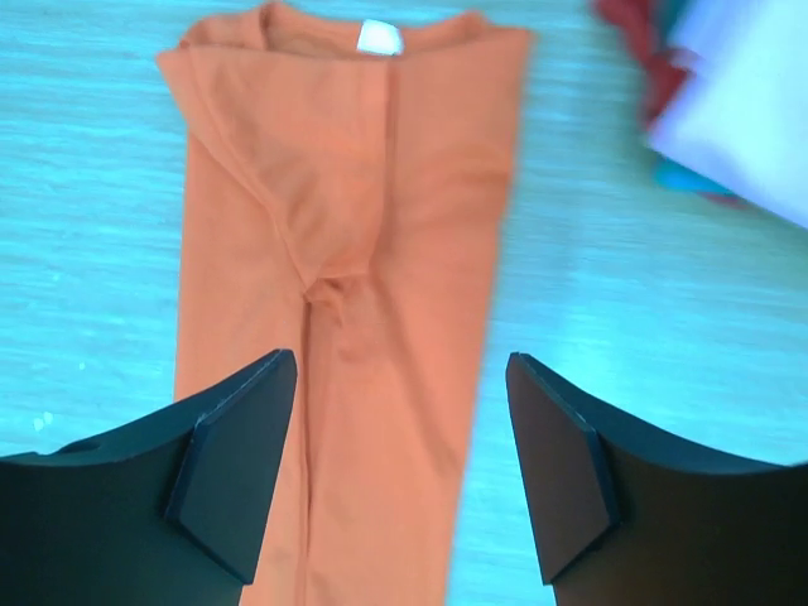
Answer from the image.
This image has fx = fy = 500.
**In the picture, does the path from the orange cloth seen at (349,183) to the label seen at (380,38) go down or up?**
up

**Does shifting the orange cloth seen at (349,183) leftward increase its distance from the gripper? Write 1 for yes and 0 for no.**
1

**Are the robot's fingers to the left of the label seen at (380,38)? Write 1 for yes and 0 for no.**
0

